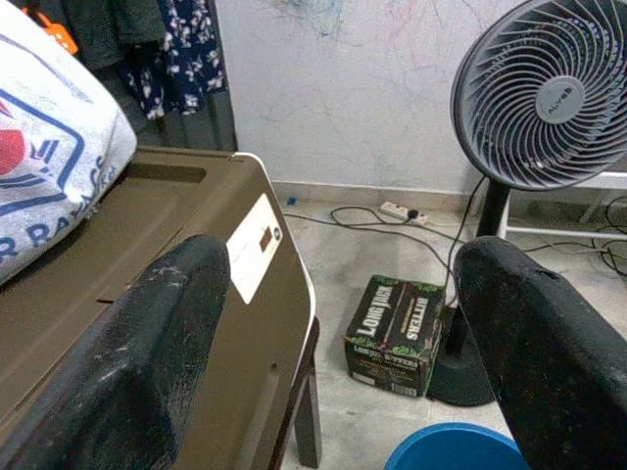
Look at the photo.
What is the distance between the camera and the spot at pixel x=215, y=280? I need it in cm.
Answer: Close to 9.2 centimeters.
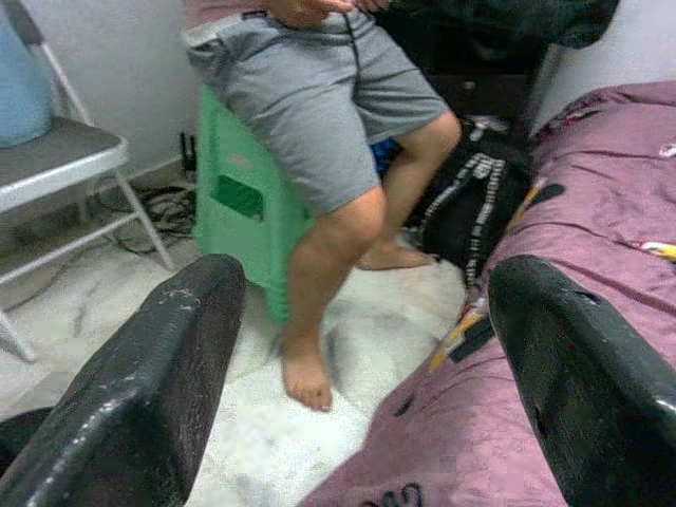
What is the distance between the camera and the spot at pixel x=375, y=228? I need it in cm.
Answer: Close to 75.6 centimeters.
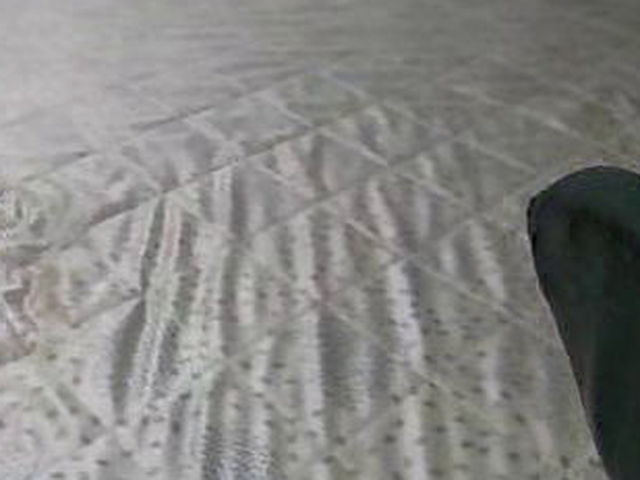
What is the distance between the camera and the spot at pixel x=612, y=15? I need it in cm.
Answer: Close to 109.2 centimeters.
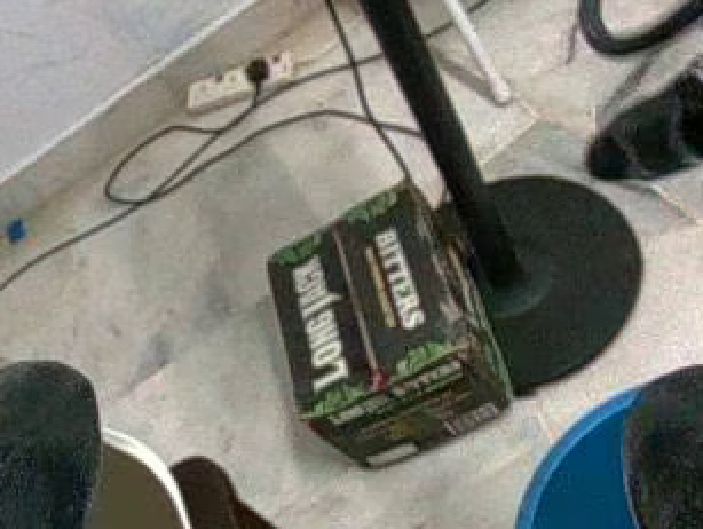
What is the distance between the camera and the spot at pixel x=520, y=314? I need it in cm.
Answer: Close to 101.7 centimeters.
